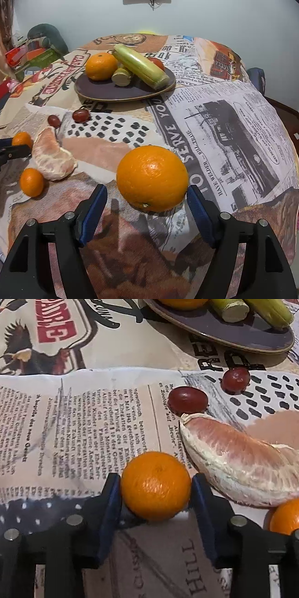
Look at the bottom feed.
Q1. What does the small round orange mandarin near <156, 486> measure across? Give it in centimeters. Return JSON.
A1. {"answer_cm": 3.5}

